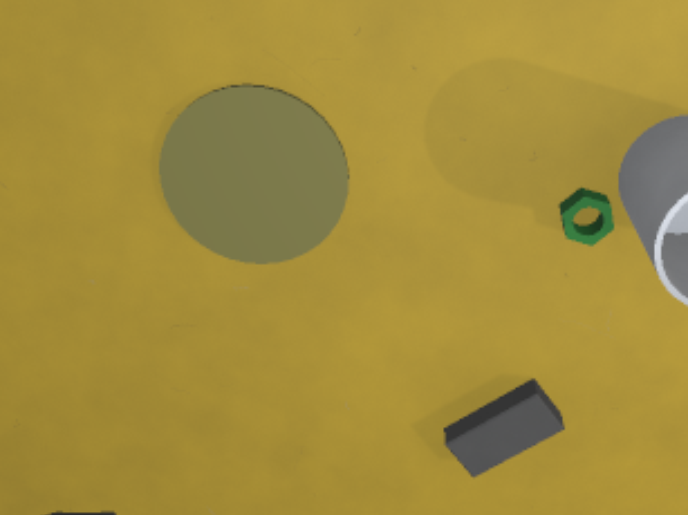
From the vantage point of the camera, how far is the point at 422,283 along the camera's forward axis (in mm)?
514

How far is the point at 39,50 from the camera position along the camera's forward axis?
1.551 feet

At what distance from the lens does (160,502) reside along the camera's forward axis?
0.602 m

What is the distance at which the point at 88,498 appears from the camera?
0.605 m

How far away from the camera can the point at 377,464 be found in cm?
57.4

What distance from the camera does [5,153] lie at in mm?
500

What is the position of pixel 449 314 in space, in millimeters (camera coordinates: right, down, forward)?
(62, 33, 521)

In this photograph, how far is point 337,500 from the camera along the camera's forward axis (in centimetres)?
59.0

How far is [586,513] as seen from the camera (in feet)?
1.898
